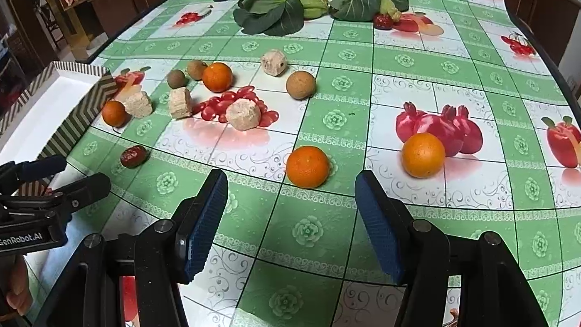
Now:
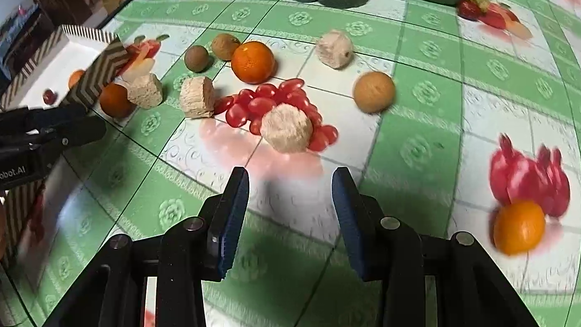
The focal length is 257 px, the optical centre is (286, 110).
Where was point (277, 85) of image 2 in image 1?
[235, 91]
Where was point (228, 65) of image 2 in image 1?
[200, 83]
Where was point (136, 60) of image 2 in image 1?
[125, 87]
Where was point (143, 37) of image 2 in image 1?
[128, 70]
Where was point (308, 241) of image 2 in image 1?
[263, 181]
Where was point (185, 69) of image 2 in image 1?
[168, 88]
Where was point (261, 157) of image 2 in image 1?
[228, 135]
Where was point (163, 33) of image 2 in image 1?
[145, 66]
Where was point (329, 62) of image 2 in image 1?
[270, 72]
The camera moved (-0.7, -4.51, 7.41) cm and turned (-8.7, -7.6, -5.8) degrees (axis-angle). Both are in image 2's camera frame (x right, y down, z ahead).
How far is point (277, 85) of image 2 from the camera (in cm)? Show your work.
Same point in image 1: (235, 91)
Lens distortion: small
Without the rotation = (235, 91) rotated by (8.7, 7.6, 5.8) degrees = (273, 48)
Shift in y = 48 - 85 = -37 px
Pixels from centre = 48 - 110 = -62 px
Depth = (focal length × move down - pixels from centre × move ahead) / shift = (257 × (-4.51) - (-62) × 7.41) / (-37) = (-1159.07 - (-459.42)) / (-37) = -699.65 / (-37) = 18.9 cm
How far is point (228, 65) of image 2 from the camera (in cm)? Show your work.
Same point in image 1: (200, 83)
Lens distortion: small
Without the rotation = (200, 83) rotated by (8.7, 7.6, 5.8) degrees = (240, 37)
Shift in y = 37 - 65 = -28 px
Pixels from centre = 37 - 110 = -73 px
Depth = (focal length × move down - pixels from centre × move ahead) / shift = (257 × (-4.51) - (-73) × 7.41) / (-28) = (-1159.07 - (-540.93)) / (-28) = -618.14 / (-28) = 22.1 cm
